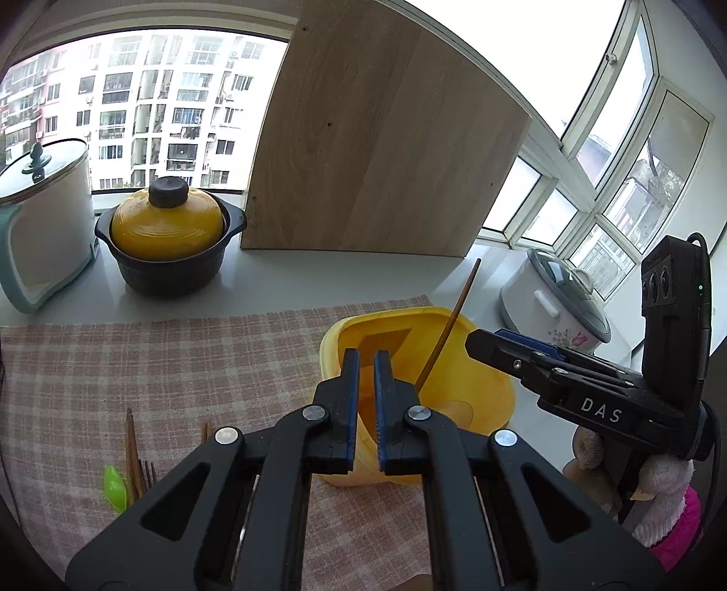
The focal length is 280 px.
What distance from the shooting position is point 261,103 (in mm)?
360

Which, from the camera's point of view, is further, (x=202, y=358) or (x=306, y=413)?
(x=202, y=358)

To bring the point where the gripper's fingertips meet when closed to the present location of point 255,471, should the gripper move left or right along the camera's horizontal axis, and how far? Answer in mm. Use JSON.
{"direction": "left", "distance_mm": 31}

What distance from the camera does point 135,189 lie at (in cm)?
34.3

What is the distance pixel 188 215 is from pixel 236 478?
28.6 centimetres

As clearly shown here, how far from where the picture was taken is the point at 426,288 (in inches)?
20.47

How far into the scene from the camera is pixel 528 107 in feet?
1.834

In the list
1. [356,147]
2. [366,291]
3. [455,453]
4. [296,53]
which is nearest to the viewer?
[455,453]

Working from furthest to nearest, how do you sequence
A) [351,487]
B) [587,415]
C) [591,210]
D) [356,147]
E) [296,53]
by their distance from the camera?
[591,210]
[356,147]
[296,53]
[351,487]
[587,415]

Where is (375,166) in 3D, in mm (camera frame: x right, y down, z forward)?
(17, -191, 414)

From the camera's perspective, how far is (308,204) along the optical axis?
404mm

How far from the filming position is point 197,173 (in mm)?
396

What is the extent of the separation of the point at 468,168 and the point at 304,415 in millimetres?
562

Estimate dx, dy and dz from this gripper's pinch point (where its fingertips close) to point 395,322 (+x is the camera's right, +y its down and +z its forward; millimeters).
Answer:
(24, -8, 84)

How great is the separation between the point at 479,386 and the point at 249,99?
49.6cm

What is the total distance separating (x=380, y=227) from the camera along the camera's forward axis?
0.505 m

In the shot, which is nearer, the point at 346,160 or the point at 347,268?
the point at 346,160

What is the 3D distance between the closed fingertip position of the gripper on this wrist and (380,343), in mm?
96

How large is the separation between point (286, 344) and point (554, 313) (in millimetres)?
431

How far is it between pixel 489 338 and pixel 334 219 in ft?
1.137

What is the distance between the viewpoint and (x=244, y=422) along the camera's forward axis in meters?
0.225

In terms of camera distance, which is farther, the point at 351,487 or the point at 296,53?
the point at 296,53

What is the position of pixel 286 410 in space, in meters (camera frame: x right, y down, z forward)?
(-0.079, 0.124, 0.253)

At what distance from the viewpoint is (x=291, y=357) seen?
0.301 m

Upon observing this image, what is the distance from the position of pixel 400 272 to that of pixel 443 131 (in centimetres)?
27.4

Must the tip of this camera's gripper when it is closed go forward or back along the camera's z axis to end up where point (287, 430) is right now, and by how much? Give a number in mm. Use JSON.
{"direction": "back", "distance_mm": 61}

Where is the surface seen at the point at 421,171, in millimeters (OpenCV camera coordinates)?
(100, -205, 462)
